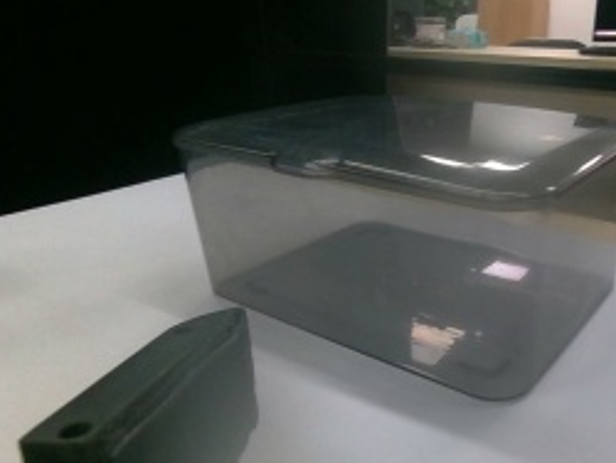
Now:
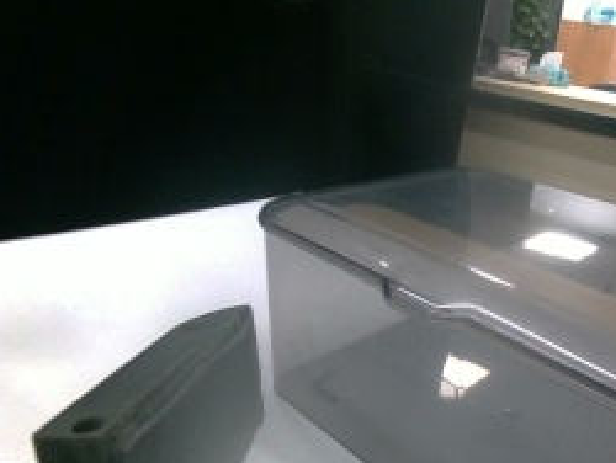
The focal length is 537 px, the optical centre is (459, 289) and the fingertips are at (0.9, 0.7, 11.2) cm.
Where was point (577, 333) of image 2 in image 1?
[414, 163]
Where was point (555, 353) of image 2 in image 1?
[395, 176]
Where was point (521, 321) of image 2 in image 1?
[374, 163]
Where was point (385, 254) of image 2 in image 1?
[272, 142]
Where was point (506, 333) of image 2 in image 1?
[360, 172]
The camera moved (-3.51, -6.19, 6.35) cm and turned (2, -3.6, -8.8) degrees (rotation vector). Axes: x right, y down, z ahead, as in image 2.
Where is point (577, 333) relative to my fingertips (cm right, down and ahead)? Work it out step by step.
Same point in image 1: (414, 163)
Lens distortion: small
Corrected for the turn = (414, 163) rotated by (-2, 3.6, 8.8) degrees = (466, 180)
Parallax in y = 180 − 333 = -153 px
Pixels from centre = 180 − 289 = -109 px
Depth = (focal length × move down − pixels from centre × move ahead) / parallax = (537 × (-6.19) − (-109) × 6.35) / (-153) = (-3324.03 − (-692.15)) / (-153) = -2631.88 / (-153) = 17.2 cm
Right of the camera = (x − centre x) × depth / focal length = (577 − 459) × 17.2 / 537 = 3.8 cm
Down from the camera = (y − centre y) × depth / focal length = (333 − 289) × 17.2 / 537 = 1.4 cm
From the fingertips = (right, down, depth) − fingertips = (3.8, 1.4, 17.2) − (0.9, 0.7, 11.2) = (2.9, 0.7, 6.0) cm
If I closed now, would that point be between the fingertips? no
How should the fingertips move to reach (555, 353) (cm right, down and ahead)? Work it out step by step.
Same point in image 1: (395, 176)
Lens distortion: small
Corrected for the turn = (395, 176) rotated by (-2, 3.6, 8.8) degrees = (446, 190)
Parallax in y = 190 − 353 = -163 px
Pixels from centre = 190 − 289 = -99 px
Depth = (focal length × move down − pixels from centre × move ahead) / parallax = (537 × (-6.19) − (-99) × 6.35) / (-163) = (-3324.03 − (-628.65)) / (-163) = -2695.38 / (-163) = 16.5 cm
Right of the camera = (x − centre x) × depth / focal length = (555 − 459) × 16.5 / 537 = 2.9 cm
Down from the camera = (y − centre y) × depth / focal length = (353 − 289) × 16.5 / 537 = 2.0 cm
From the fingertips = (right, down, depth) − fingertips = (2.9, 2.0, 16.5) − (0.9, 0.7, 11.2) = (2.0, 1.3, 5.3) cm
If I closed now, would that point be between the fingertips? no
